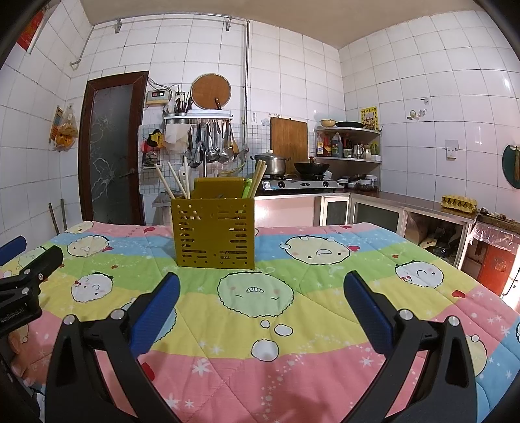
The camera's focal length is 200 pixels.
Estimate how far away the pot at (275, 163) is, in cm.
151.8
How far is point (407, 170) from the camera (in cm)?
152.8
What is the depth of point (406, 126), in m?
1.44
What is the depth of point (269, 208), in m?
1.39
